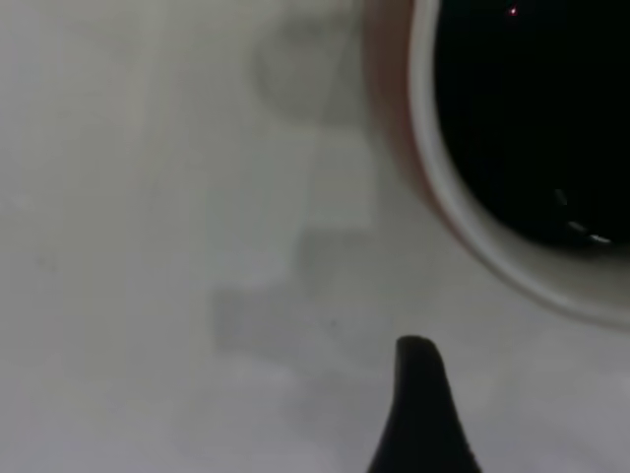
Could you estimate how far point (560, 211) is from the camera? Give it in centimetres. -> ~18.3 centimetres.
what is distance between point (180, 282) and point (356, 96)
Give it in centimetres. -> ~8.8 centimetres.
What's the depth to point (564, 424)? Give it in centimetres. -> ~20.9 centimetres.
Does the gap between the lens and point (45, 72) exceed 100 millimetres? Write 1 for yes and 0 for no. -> 1
